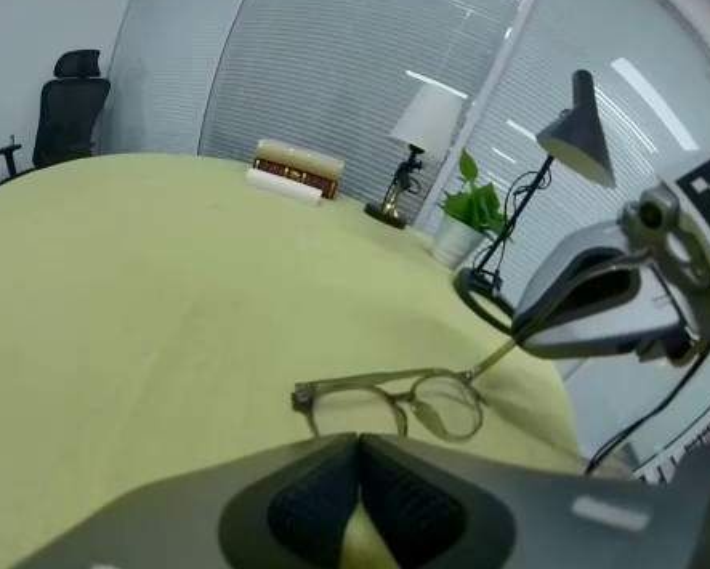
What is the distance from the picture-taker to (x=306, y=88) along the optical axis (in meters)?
0.813

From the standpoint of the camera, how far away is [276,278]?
22.2cm

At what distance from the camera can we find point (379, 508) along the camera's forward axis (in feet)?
0.238

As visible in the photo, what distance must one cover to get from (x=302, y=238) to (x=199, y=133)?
1.156 m

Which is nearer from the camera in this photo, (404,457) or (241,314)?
(404,457)

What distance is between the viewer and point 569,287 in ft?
0.418

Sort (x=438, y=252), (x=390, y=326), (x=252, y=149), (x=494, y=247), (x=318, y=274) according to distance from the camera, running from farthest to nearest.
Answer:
(x=252, y=149) > (x=438, y=252) > (x=494, y=247) > (x=318, y=274) > (x=390, y=326)

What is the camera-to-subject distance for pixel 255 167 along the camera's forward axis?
22.75 inches

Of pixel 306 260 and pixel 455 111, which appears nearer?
pixel 306 260

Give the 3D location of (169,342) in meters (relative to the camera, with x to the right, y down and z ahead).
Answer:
(-0.113, 0.033, 0.122)

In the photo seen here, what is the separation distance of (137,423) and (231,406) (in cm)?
4.8

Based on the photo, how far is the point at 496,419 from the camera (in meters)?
0.164

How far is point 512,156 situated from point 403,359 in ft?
3.057

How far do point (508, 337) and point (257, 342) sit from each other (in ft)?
1.137

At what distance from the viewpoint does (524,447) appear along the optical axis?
146mm

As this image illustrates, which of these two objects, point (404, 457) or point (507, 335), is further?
point (507, 335)

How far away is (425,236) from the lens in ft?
2.436

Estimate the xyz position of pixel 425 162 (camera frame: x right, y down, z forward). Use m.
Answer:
(0.254, -0.446, 0.826)

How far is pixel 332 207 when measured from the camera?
0.565 metres

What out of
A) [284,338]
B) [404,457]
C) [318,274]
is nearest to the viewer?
[404,457]

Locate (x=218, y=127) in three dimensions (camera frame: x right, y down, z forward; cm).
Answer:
(-62.0, -74.4, 94.3)

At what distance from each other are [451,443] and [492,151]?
3.149 feet

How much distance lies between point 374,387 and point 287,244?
0.681 ft
